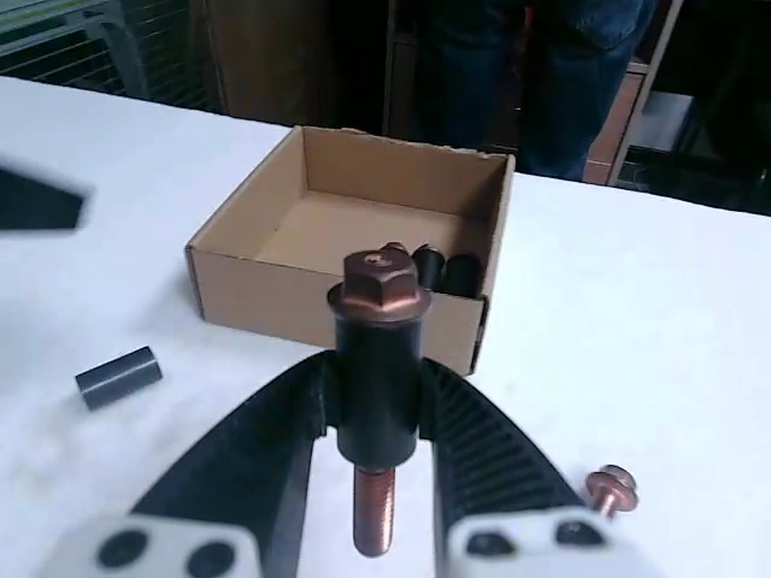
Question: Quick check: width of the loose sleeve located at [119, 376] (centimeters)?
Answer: 1.8 cm, roughly.

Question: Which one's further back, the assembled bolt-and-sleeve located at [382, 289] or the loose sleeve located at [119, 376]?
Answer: The loose sleeve.

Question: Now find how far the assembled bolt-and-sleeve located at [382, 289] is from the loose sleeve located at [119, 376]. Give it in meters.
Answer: That's roughly 0.187 m.

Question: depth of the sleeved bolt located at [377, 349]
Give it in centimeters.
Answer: The depth is 11.5 cm.

